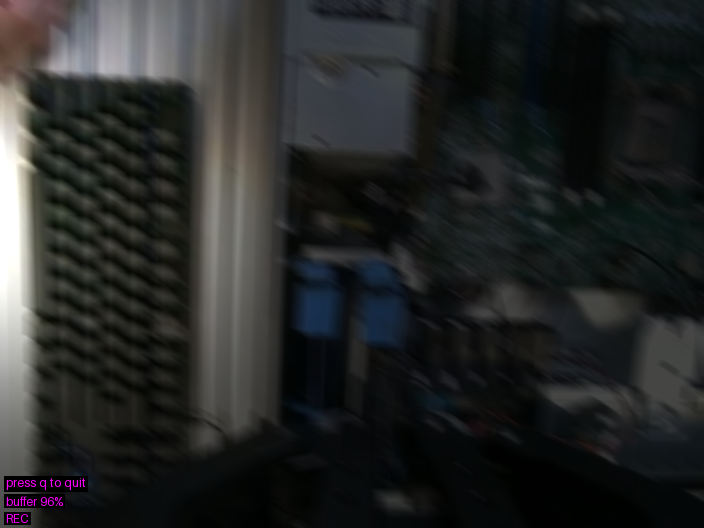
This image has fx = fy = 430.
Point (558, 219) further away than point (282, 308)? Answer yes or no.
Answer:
Yes.
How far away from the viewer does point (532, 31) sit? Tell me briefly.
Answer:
The depth is 362 millimeters.
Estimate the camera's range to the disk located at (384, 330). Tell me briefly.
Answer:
The disk located at (384, 330) sits about 238 millimeters away.
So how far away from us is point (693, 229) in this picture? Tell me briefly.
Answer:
397 millimeters.
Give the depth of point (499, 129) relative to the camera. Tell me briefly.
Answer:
Maybe 371 millimeters.
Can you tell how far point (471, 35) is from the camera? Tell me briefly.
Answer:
About 359 millimeters.
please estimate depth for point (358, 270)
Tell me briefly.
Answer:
Somewhere near 240 millimeters.
